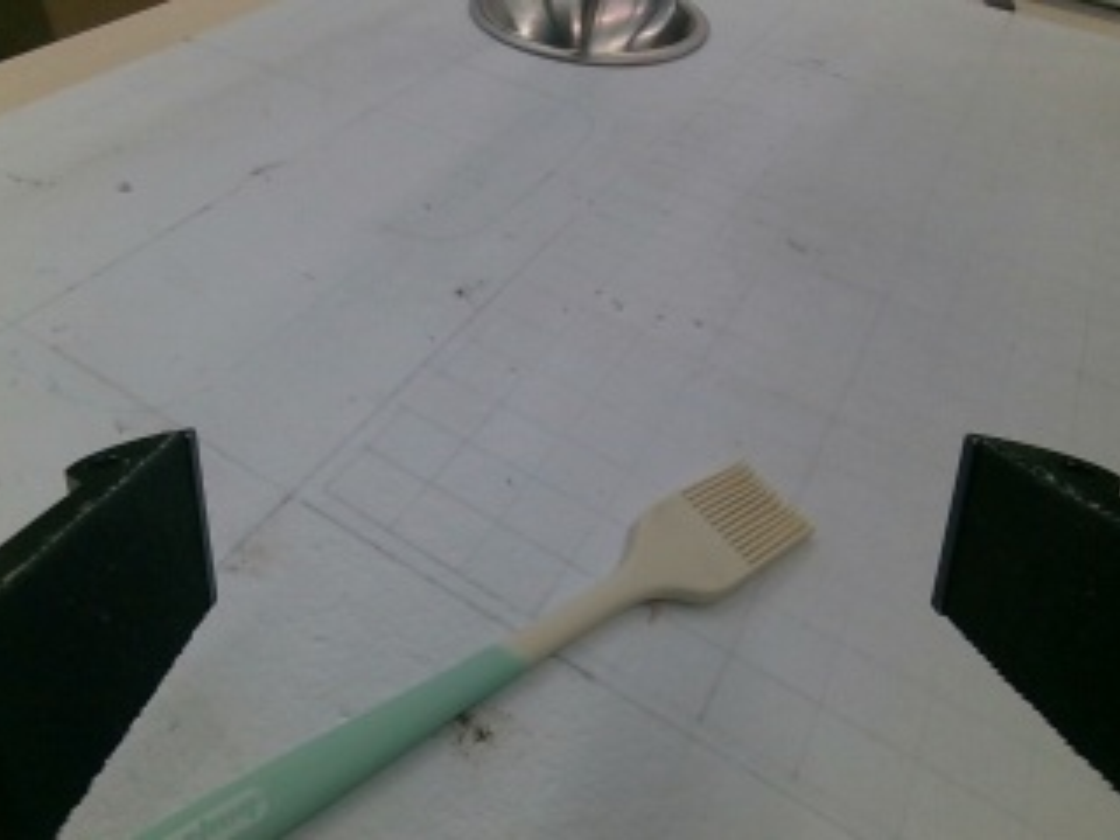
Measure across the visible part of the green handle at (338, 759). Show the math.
Real span ≈ 1.2 cm
Edge pixels: (326, 736), (352, 785)
Span in the image = √((352 − 326)² + (785 − 736)²) = 55 px
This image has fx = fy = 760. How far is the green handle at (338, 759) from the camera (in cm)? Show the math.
Depth = focal length × real span ÷ span in the image = 760 × 1.2 ÷ 55 = 16.6 cm
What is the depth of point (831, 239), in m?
0.325
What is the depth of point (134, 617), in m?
0.078
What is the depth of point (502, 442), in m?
0.238
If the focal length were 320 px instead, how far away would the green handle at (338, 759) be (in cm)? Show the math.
Depth = focal length × real span ÷ span in the image = 320 × 1.2 ÷ 55 = 7.0 cm
